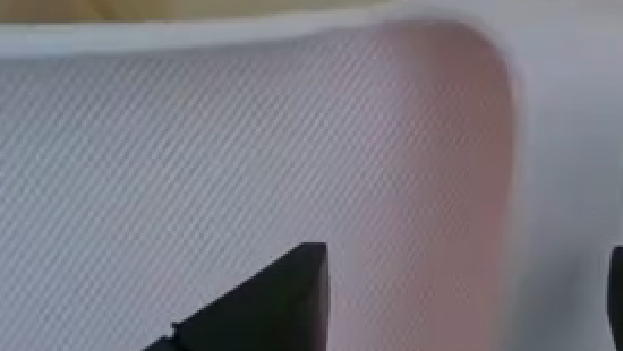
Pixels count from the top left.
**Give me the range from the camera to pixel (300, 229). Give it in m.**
0.151 metres.

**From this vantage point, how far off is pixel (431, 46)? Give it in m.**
Roughly 0.139 metres from the viewpoint.

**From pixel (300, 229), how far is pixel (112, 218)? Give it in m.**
Approximately 0.036 metres.

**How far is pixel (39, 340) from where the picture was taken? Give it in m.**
0.146 metres, roughly.

